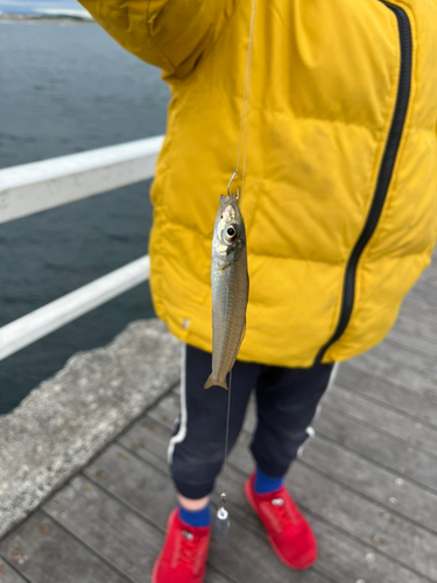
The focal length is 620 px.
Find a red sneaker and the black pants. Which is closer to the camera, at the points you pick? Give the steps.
Red sneaker: at (283, 526), depth: about 99.5 cm
Black pants: at (211, 412), depth: about 82.4 cm
Comparison: 82.4 < 99.5
Closer to the camera: black pants
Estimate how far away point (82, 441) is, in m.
1.100
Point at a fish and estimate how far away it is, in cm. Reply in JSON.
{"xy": [228, 288], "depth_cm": 55.4}
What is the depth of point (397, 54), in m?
0.675
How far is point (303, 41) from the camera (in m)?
0.661
